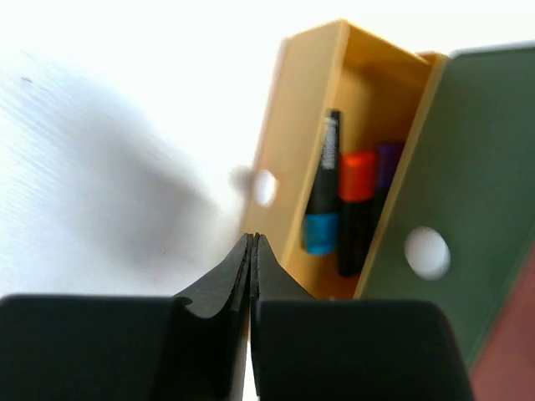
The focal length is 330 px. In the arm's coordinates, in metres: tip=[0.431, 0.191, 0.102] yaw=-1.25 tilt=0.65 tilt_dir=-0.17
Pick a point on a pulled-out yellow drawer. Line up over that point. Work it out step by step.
Pulled-out yellow drawer: pixel (292, 125)
Going straight down, the gripper lands at: (216, 190)
Gap right in the image ≈ 0.036 m
Gap up in the image ≈ 0.047 m
Image right, in the arm's axes = (cos(yaw), sin(yaw)) = (cos(-1.25), sin(-1.25)) = (0.315, -0.949)
Image up, in the arm's axes = (-sin(yaw), cos(yaw)) = (0.949, 0.315)
Move = gap right × image right + gap up × image up = 0.036 × (0.315, -0.949) + 0.047 × (0.949, 0.315) = (0.056, -0.019) m
Target = tip + move = (0.431, 0.191) + (0.056, -0.019) = (0.487, 0.172) m
Distance to move = √(0.056² + (-0.019)²) = 0.059 m
Lined up to begin with (within 0.02 m)? 0.059 ≥ 0.02, so no
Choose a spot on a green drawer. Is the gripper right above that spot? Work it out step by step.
Green drawer: pixel (476, 167)
Going straight down, the gripper lands at: (216, 190)
Gap right in the image ≈ 0.093 m
Gap up in the image ≈ 0.035 m
Image right, in the arm's axes = (cos(yaw), sin(yaw)) = (cos(-1.25), sin(-1.25)) = (0.315, -0.949)
Image up, in the arm's axes = (-sin(yaw), cos(yaw)) = (0.949, 0.315)
Move = gap right × image right + gap up × image up = 0.093 × (0.315, -0.949) + 0.035 × (0.949, 0.315) = (0.063, -0.077) m
Target = tip + move = (0.431, 0.191) + (0.063, -0.077) = (0.494, 0.114) m
Distance to move = √(0.063² + (-0.077)²) = 0.099 m
Lined up (within 0.02 m)? 0.099 ≥ 0.02, so no
